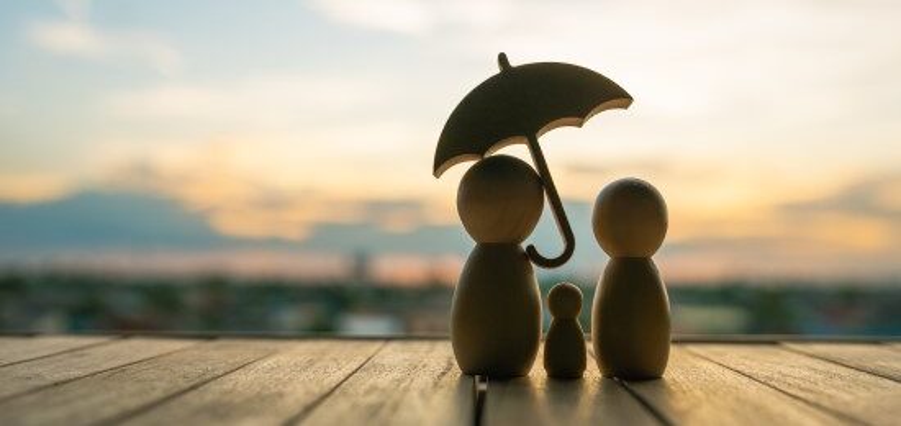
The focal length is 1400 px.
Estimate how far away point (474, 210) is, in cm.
41.2
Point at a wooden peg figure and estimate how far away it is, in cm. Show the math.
Pixel: (497, 271)
Endpoints: (493, 376), (502, 156)
Apparent size = sqrt((502 - 493)**2 + (376 - 156)**2) = 220 px
Physical size ~ 6.5 cm
Depth = focal length * physical size / apparent size = 1400 * 6.5 / 220 = 41.4 cm
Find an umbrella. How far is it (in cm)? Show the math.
Pixel: (526, 122)
Endpoints: (436, 176), (592, 71)
Apparent size = sqrt((592 - 436)**2 + (176 - 71)**2) = 188 px
Physical size ~ 5.6 cm
Depth = focal length * physical size / apparent size = 1400 * 5.6 / 188 = 41.7 cm
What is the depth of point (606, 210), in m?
0.414
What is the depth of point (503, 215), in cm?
41.0
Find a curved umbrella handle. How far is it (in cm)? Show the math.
Pixel: (556, 213)
Endpoints: (534, 135), (557, 266)
Apparent size = sqrt((557 - 534)**2 + (266 - 135)**2) = 133 px
Physical size ~ 3.9 cm
Depth = focal length * physical size / apparent size = 1400 * 3.9 / 133 = 41.1 cm
